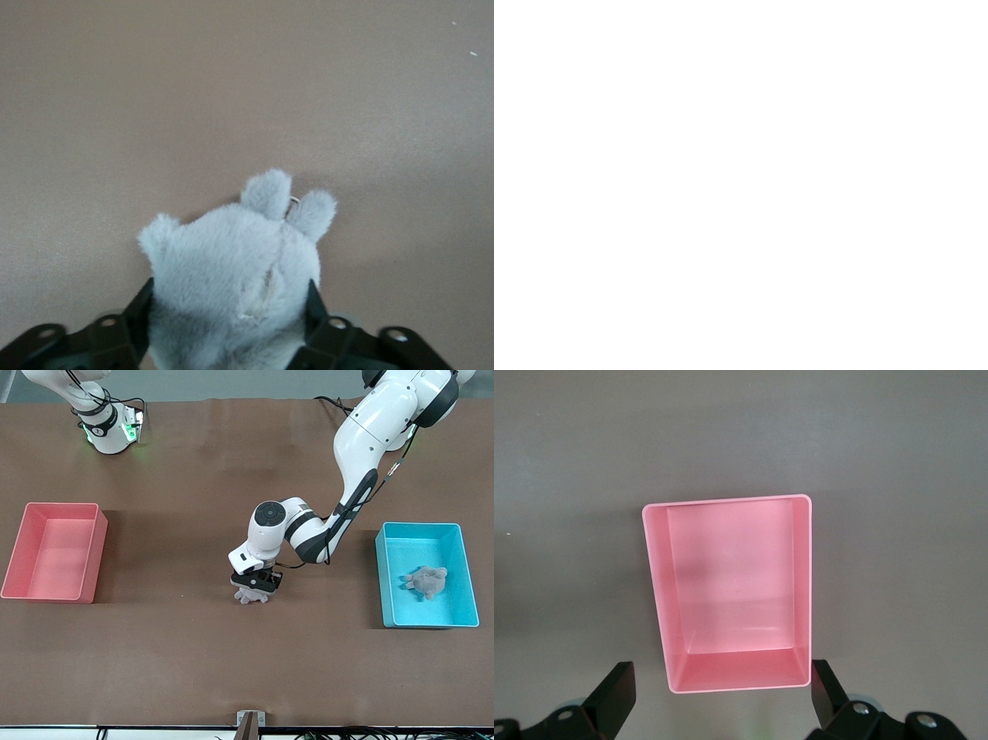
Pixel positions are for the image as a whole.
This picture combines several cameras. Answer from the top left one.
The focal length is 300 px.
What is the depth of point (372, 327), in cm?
17.6
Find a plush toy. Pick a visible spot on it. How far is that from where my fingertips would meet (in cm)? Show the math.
Where the fingertips would meet: pixel (230, 301), depth: about 16.4 cm
Plush toy: pixel (232, 271), depth: about 13.2 cm
Forward = object depth - fingertip depth = 13.2 - 16.4 = -3.2 cm
Right of the fingertips: about 0.3 cm
Down from the fingertips: about -2.6 cm
Distance = sqrt(forward^2 + right^2 + down^2) = sqrt((-3.2)^2 + 0.3^2 + (-2.6)^2) = 4.1 cm
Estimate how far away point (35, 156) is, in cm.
18.4
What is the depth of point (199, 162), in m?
0.18
